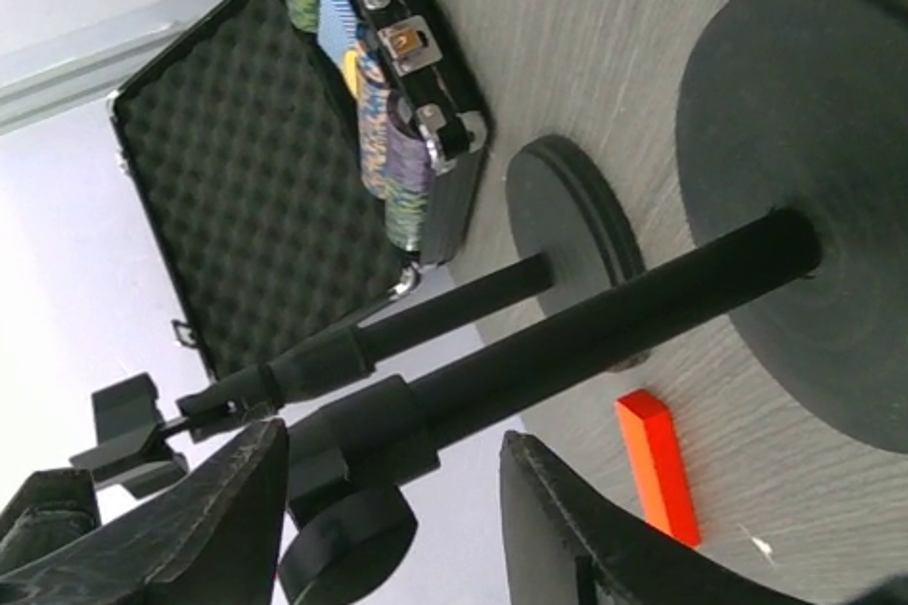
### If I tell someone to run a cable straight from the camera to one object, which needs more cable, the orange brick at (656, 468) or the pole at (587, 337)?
the orange brick

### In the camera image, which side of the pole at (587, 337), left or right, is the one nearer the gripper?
left

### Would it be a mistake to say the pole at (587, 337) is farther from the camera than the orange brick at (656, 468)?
yes

